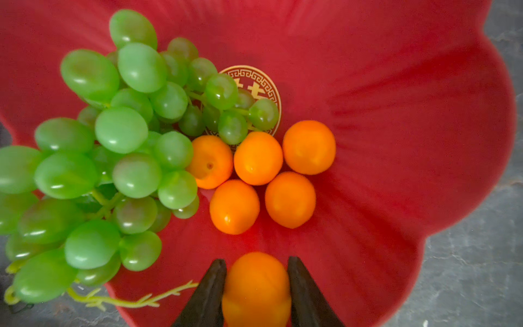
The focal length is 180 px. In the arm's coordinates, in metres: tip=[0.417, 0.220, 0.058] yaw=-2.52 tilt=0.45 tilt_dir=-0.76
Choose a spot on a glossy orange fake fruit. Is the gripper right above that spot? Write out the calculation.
Glossy orange fake fruit: at (235, 201)
Where the gripper would land: (253, 267)
Offset right in the picture ≈ -0.012 m
Offset up in the picture ≈ 0.027 m
Picture right, in the arm's axes = (cos(yaw), sin(yaw)) = (cos(-2.52), sin(-2.52)) = (-0.813, -0.582)
Picture up, in the arm's axes = (-sin(yaw), cos(yaw)) = (0.582, -0.813)
Move = offset right · picture right + offset up · picture up = -0.012 · (-0.813, -0.582) + 0.027 · (0.582, -0.813) = (0.025, -0.015) m
Goal = tip + move = (0.417, 0.220) + (0.025, -0.015) = (0.442, 0.205) m
Distance to move = √(0.025² + (-0.015)²) = 0.029 m
Lined up (within 0.02 m)? 0.029 ≥ 0.02, so no
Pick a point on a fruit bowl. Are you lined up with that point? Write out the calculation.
Fruit bowl: at (385, 69)
Where the gripper would land: (253, 267)
Offset right in the picture ≈ 0.073 m
Offset up in the picture ≈ 0.097 m
Picture right, in the arm's axes = (cos(yaw), sin(yaw)) = (cos(-2.52), sin(-2.52)) = (-0.813, -0.582)
Picture up, in the arm's axes = (-sin(yaw), cos(yaw)) = (0.582, -0.813)
Move = offset right · picture right + offset up · picture up = 0.073 · (-0.813, -0.582) + 0.097 · (0.582, -0.813) = (-0.003, -0.121) m
Goal = tip + move = (0.417, 0.220) + (-0.003, -0.121) = (0.414, 0.099) m
Distance to move = √((-0.003)² + (-0.121)²) = 0.121 m
Lined up (within 0.02 m)? 0.121 ≥ 0.02, so no
